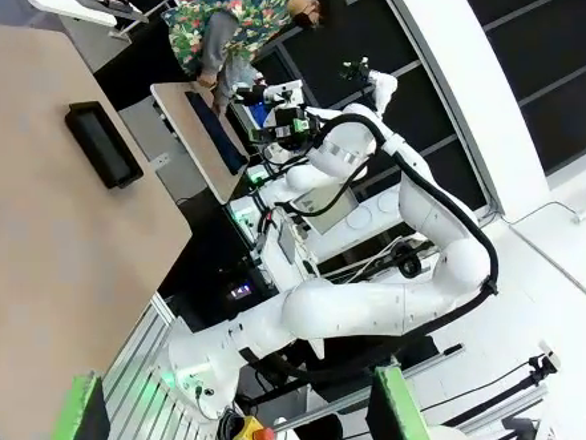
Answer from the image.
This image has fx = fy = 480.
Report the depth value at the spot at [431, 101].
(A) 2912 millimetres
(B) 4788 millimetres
(B)

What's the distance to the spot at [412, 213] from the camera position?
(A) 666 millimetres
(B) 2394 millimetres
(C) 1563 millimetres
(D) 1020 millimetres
(D)

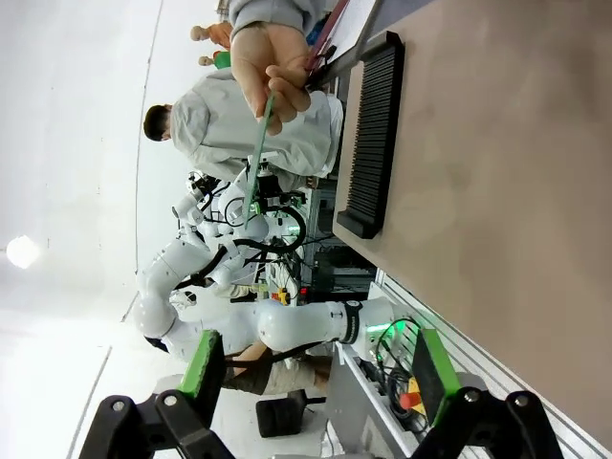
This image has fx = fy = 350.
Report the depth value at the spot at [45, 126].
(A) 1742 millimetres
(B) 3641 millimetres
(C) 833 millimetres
(B)

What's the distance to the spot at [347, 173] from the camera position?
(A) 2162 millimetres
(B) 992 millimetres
(B)

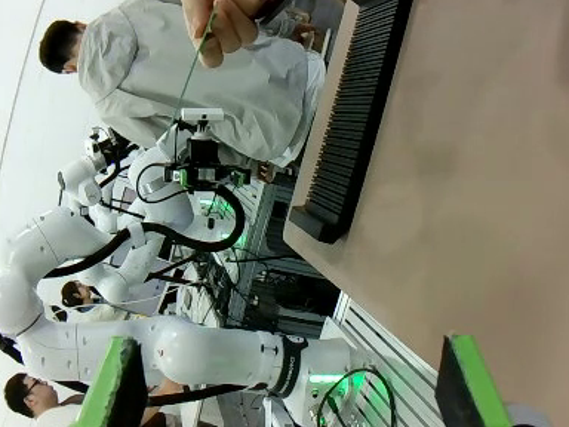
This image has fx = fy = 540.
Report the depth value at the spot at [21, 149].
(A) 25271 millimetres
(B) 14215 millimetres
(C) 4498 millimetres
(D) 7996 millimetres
(C)

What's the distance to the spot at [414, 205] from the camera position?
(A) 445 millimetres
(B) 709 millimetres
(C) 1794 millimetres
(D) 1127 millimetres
(B)

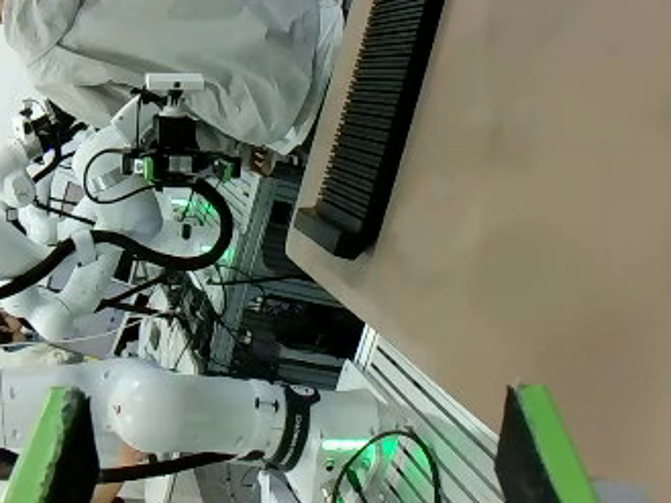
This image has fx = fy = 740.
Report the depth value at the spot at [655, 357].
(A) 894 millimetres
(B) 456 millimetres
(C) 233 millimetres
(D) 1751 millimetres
(B)

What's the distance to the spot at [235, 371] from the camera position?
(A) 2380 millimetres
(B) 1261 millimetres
(A)

